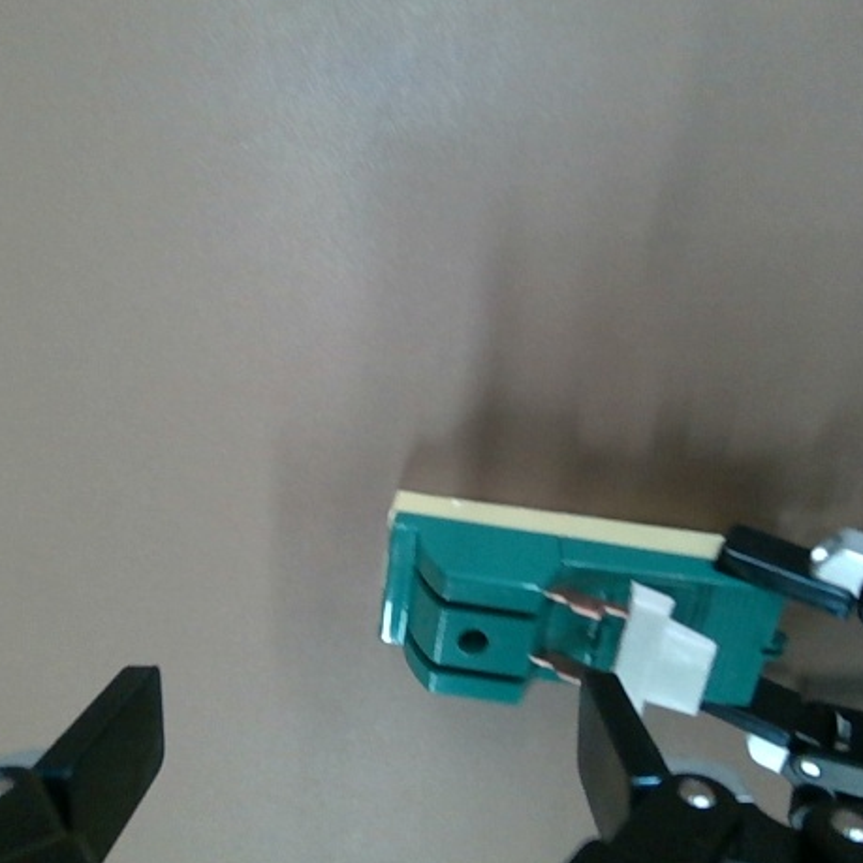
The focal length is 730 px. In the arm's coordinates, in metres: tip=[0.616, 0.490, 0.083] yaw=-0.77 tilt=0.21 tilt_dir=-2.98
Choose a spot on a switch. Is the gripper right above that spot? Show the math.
Switch: at (563, 600)
Spot straight below the gripper: (412, 570)
Gap right in the picture ≈ 0.044 m
Gap up in the picture ≈ -0.004 m
Picture right, in the arm's axes = (cos(yaw), sin(yaw)) = (cos(-0.77), sin(-0.77)) = (0.718, -0.696)
Picture up, in the arm's axes = (-sin(yaw), cos(yaw)) = (0.696, 0.718)
Move = gap right × picture right + gap up × picture up = 0.044 × (0.718, -0.696) + (-0.004) × (0.696, 0.718) = (0.029, -0.033) m
Target = tip + move = (0.616, 0.490) + (0.029, -0.033) = (0.645, 0.457) m
Distance to move = √(0.029² + (-0.033)²) = 0.044 m
Lined up (within 0.02 m)? 0.044 ≥ 0.02, so no
